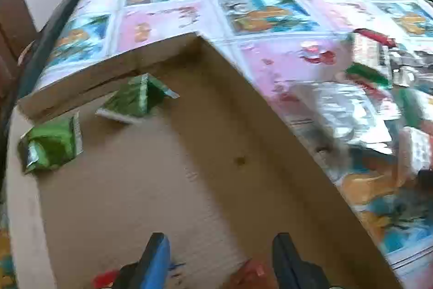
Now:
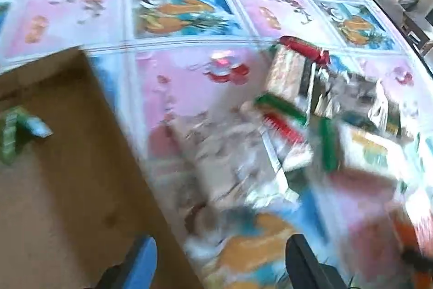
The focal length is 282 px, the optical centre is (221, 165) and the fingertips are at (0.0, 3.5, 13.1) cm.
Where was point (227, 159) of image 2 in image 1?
[342, 109]
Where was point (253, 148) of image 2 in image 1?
[359, 102]
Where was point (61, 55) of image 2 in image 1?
[181, 39]
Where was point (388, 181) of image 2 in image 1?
out of view
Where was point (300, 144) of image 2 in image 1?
[388, 102]
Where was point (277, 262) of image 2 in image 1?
[387, 196]
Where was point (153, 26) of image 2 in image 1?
[246, 27]
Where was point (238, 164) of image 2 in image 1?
[351, 113]
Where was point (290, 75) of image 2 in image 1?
[369, 52]
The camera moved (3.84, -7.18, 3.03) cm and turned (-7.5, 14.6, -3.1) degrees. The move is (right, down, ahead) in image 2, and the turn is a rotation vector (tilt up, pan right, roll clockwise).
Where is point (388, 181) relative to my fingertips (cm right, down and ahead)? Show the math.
Same point in image 1: out of view, so can't triangulate
Estimated depth ~ 25.3 cm
Right of the camera ~ 17.1 cm
Down from the camera ~ 1.6 cm
From the fingertips = (right, down, depth) - fingertips = (17.1, 1.6, 25.3) - (0.0, 3.5, 13.1) = (17.1, -1.9, 12.2) cm
Would the fingertips close on that exact spot? no
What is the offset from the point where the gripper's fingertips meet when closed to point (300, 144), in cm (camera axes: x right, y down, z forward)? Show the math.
Same point in image 1: (388, 102)
Lens distortion: too large to triangulate
Estimated depth ~ 23.5 cm
Right of the camera = (x - centre x) * depth / focal length = (300 - 221) * 23.5 / 282 = 6.6 cm
Down from the camera = (y - centre y) * depth / focal length = (144 - 165) * 23.5 / 282 = -1.8 cm
From the fingertips = (right, down, depth) - fingertips = (6.6, -1.8, 23.5) - (0.0, 3.5, 13.1) = (6.6, -5.3, 10.4) cm
Would the fingertips close on that exact spot? no
